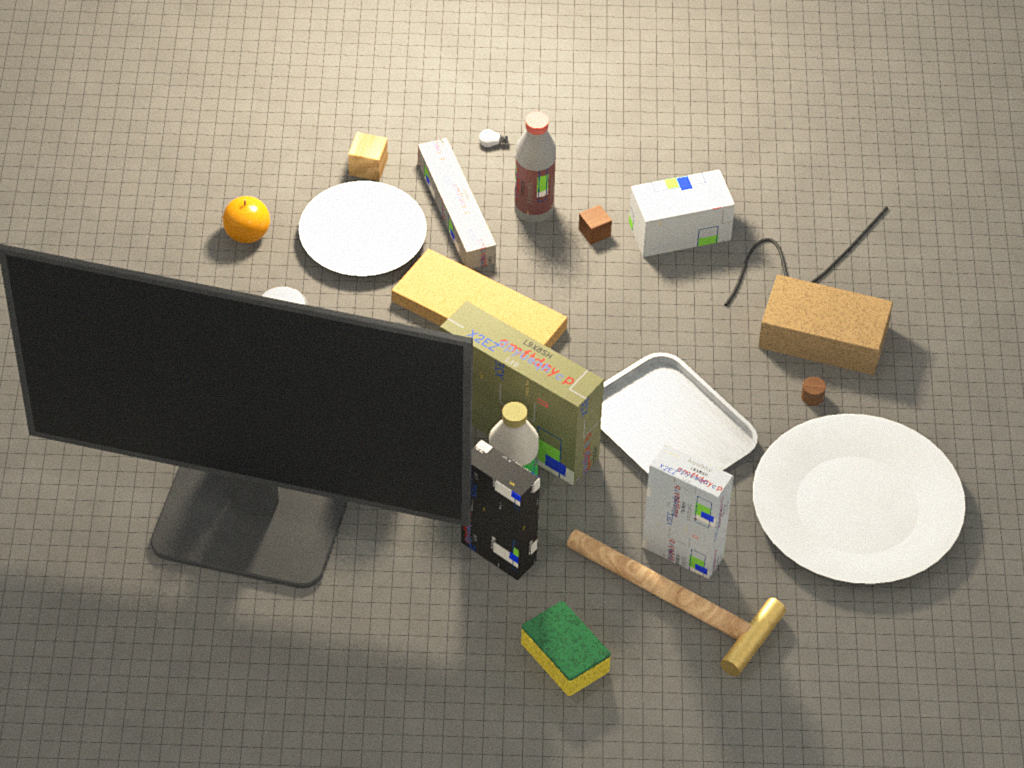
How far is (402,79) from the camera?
4231 millimetres

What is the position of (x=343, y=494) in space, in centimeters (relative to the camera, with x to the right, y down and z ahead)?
(-20.4, 13.4, 363.9)

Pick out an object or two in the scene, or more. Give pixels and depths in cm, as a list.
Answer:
- box [459,284]: 396.0 cm

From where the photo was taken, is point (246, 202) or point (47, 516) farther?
point (246, 202)

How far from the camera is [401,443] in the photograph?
3.534 metres

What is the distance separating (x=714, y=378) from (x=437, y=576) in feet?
1.568

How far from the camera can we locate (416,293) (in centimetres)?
394.8

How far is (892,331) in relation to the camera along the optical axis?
3.954m

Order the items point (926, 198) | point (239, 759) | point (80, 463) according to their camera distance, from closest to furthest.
1. point (239, 759)
2. point (80, 463)
3. point (926, 198)

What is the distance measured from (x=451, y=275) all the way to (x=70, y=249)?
0.514 meters

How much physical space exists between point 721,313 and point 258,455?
0.702 meters

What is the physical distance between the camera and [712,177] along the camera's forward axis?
13.206ft

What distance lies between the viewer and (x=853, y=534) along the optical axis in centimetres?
373.7

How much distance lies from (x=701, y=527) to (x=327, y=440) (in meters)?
0.465

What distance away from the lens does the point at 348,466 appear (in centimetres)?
359.3

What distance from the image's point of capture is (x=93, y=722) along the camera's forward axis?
139.58 inches

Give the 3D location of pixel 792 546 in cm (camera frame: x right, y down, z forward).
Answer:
(34.7, 20.1, 370.9)

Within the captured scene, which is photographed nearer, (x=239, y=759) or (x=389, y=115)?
(x=239, y=759)
